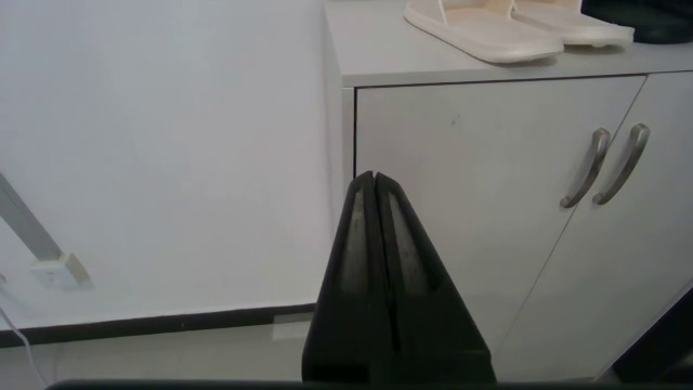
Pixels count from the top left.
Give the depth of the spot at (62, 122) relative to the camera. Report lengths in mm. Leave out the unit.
526
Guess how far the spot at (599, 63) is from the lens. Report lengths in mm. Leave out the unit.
286
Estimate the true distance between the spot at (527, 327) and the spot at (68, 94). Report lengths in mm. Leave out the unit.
761
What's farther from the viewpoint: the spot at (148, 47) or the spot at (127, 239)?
spot at (127, 239)
